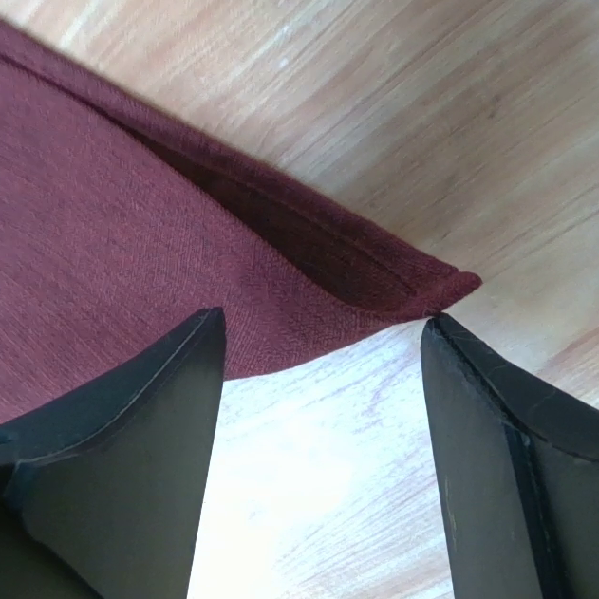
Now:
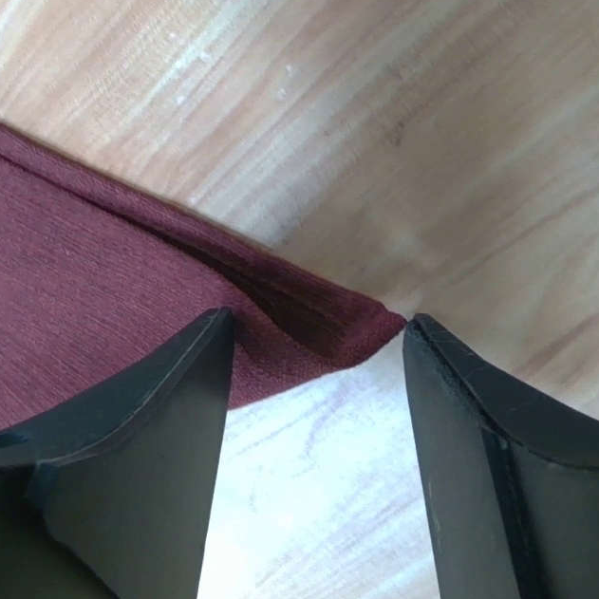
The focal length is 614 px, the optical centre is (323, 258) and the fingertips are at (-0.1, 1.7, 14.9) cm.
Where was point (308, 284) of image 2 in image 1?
[391, 245]
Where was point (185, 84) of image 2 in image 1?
[290, 49]
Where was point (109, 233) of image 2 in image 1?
[174, 192]
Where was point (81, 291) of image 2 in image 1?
[147, 247]
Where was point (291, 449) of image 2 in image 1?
[356, 405]
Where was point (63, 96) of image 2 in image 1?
[166, 53]
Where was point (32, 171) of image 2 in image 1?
[123, 124]
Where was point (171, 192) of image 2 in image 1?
[263, 151]
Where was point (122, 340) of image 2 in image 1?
[189, 296]
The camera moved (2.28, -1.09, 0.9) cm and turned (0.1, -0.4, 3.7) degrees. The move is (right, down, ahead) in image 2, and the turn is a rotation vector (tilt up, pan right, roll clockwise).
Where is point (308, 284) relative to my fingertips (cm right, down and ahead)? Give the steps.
Same point in image 1: (391, 245)
Lens distortion: small
With the camera's turn undone = (391, 245) rotated by (-0.1, 0.4, -3.7) degrees = (394, 242)
Parallax in x = 394 - 308 = 86 px
Pixels from centre = 394 - 323 = 71 px
Depth = (focal length * move right - pixels from centre * move ahead) / parallax = (614 * 2.28 - 71 * 0.9) / 86 = (1399.92 - 63.9) / 86 = 1336.02 / 86 = 15.5 cm
Right of the camera = (x - centre x) * depth / focal length = (308 - 323) * 15.5 / 614 = -0.4 cm
Down from the camera = (y - centre y) * depth / focal length = (284 - 258) * 15.5 / 614 = 0.7 cm
Offset = (right, down, depth) - fingertips = (-0.4, 0.7, 15.5) - (-0.1, 1.7, 14.9) = (-0.3, -1.0, 0.6) cm
Between the fingers? maybe
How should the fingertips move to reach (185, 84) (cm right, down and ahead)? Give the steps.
Same point in image 1: (290, 49)
Lens distortion: small
With the camera's turn undone = (290, 49) rotated by (-0.1, 0.4, -3.7) degrees = (281, 53)
Parallax in x = 281 - 185 = 96 px
Pixels from centre = 281 - 323 = -42 px
Depth = (focal length * move right - pixels from centre * move ahead) / parallax = (614 * 2.28 - (-42) * 0.9) / 96 = (1399.92 - (-37.8)) / 96 = 1437.72 / 96 = 15.0 cm
Right of the camera = (x - centre x) * depth / focal length = (185 - 323) * 15.0 / 614 = -3.4 cm
Down from the camera = (y - centre y) * depth / focal length = (84 - 258) * 15.0 / 614 = -4.3 cm
Offset = (right, down, depth) - fingertips = (-3.4, -4.3, 15.0) - (-0.1, 1.7, 14.9) = (-3.3, -6.0, 0.1) cm
Between the fingers? no
